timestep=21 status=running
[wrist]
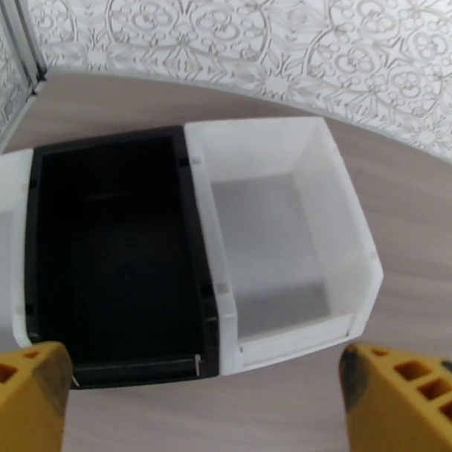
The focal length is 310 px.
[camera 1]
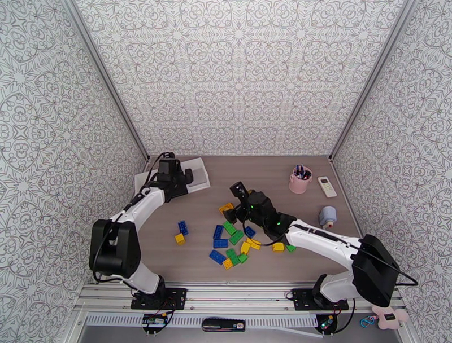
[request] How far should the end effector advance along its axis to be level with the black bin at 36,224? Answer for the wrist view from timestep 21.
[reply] 108 millimeters
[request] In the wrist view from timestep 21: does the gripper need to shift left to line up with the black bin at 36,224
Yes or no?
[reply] Yes
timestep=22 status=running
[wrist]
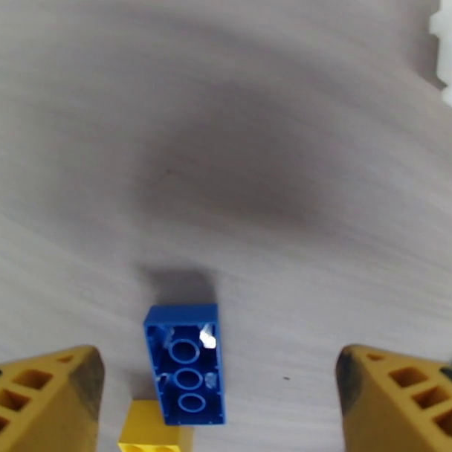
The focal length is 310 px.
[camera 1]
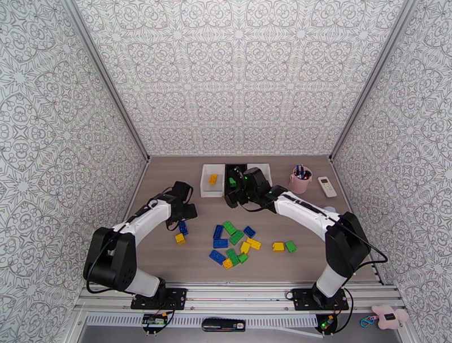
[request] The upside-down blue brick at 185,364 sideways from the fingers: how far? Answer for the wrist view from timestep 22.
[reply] 15 millimeters left
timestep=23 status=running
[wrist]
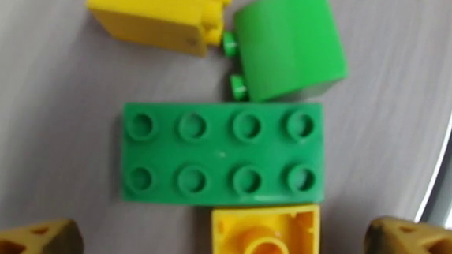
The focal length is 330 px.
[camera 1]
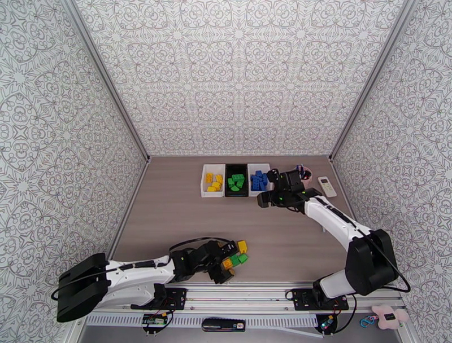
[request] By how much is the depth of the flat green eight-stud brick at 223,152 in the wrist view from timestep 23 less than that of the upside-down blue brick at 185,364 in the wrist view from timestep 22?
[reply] 32 millimeters
